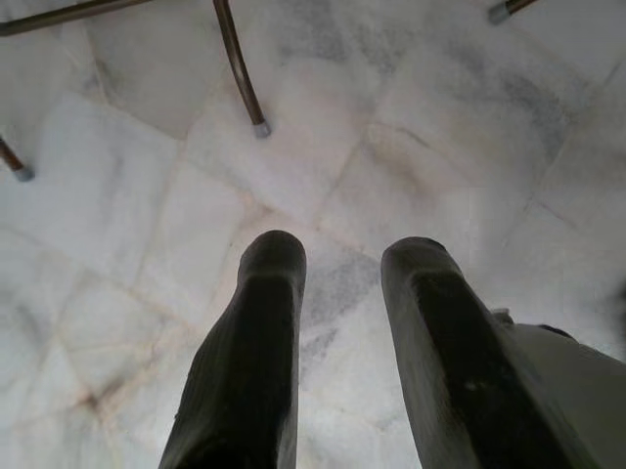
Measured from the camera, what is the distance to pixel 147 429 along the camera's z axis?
70.4cm

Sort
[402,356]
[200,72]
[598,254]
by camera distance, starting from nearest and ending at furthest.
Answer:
1. [402,356]
2. [598,254]
3. [200,72]

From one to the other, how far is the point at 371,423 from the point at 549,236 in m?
0.40

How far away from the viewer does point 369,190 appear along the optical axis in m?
0.64

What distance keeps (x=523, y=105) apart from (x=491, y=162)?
0.337 feet

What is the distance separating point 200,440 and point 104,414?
748mm

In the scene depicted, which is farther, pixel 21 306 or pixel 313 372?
pixel 21 306

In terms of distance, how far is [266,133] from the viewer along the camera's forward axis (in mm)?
661

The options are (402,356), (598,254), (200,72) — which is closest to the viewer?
(402,356)

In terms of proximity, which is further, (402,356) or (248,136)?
(248,136)

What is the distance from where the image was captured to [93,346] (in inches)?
28.20

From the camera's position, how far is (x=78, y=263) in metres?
0.72

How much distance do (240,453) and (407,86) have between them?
0.63 metres

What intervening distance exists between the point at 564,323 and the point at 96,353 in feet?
2.57

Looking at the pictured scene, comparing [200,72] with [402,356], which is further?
[200,72]

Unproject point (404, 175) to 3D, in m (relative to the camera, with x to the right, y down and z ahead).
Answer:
(0.139, -0.096, 0.632)

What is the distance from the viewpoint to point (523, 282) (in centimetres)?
60.8

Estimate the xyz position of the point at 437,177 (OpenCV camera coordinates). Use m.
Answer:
(0.190, -0.092, 0.624)

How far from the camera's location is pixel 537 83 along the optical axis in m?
0.61

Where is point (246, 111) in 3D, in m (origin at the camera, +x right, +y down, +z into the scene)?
(-0.117, -0.211, 0.676)

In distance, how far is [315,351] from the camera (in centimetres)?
66.0

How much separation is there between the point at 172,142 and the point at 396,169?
389 mm

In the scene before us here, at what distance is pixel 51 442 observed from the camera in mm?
733
